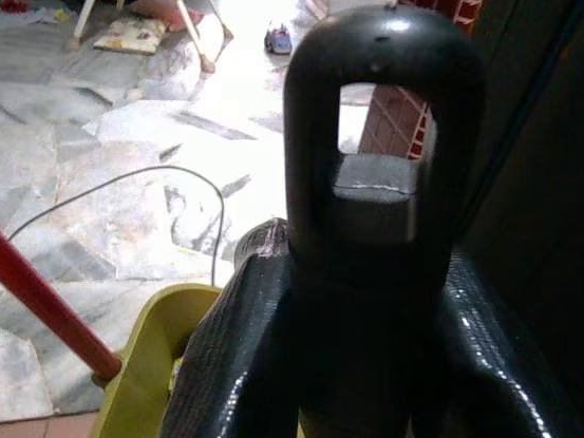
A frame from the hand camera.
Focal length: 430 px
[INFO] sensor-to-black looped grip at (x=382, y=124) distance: 66 centimetres.
